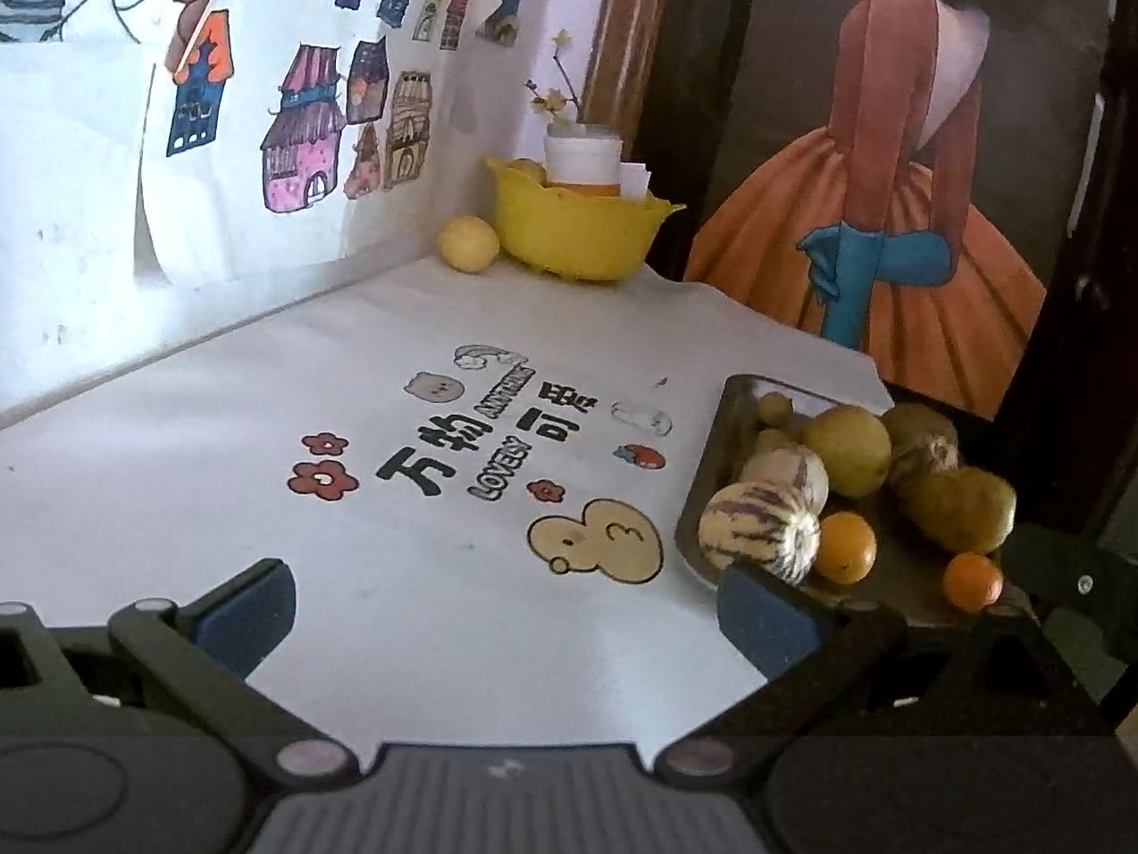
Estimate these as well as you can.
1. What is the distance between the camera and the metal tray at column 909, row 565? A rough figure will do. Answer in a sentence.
The depth at the metal tray at column 909, row 565 is 31 centimeters.
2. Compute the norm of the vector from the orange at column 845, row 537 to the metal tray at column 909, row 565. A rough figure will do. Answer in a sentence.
Going straight from the orange at column 845, row 537 to the metal tray at column 909, row 565 covers 8 centimeters.
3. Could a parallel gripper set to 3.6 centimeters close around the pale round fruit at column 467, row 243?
no
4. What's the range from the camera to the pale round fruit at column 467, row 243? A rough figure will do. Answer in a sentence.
As far as I can tell, the pale round fruit at column 467, row 243 is 61 centimeters from the camera.
